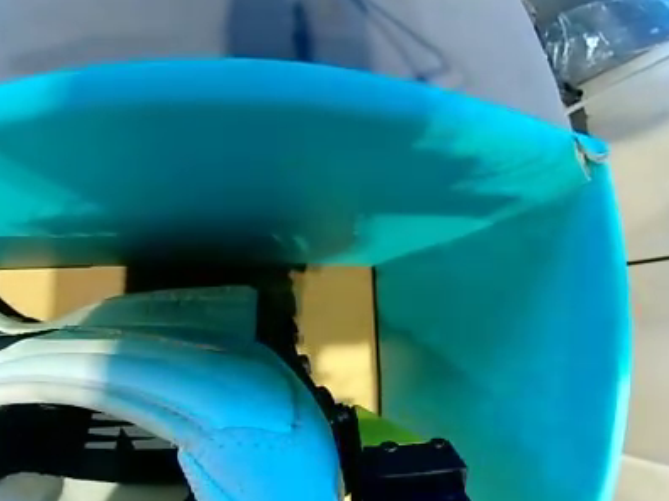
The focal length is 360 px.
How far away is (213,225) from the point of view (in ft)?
0.330

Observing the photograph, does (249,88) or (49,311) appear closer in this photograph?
(249,88)

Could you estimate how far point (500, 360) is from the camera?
0.095m

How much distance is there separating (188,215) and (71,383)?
0.054 metres

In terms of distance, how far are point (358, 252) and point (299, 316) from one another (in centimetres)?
4.8

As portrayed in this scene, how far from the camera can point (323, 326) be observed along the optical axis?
178mm

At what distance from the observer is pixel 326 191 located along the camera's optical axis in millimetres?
82

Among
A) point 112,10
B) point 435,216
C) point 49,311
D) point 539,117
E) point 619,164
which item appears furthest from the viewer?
point 619,164

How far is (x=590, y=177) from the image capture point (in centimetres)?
6.5

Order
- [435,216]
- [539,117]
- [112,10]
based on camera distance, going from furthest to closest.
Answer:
[539,117] → [112,10] → [435,216]

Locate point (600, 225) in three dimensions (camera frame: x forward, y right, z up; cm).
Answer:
(6.3, 5.9, 0.7)

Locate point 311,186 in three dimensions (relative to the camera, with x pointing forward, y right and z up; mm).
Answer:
(78, -5, 14)

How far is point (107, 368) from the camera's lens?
6.6cm

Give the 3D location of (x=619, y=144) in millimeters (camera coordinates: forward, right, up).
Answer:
(1162, 1261, 495)

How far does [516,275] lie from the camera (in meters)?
0.090

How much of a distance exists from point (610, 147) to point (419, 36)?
1565 millimetres

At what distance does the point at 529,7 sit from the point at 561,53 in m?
0.350

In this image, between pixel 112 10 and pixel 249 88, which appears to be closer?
pixel 249 88

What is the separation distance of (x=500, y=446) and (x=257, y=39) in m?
0.249

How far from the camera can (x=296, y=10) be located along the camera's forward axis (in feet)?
0.699

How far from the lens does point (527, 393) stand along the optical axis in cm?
8.3

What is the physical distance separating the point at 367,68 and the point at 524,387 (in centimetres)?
21.3

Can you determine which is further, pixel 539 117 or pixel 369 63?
pixel 539 117
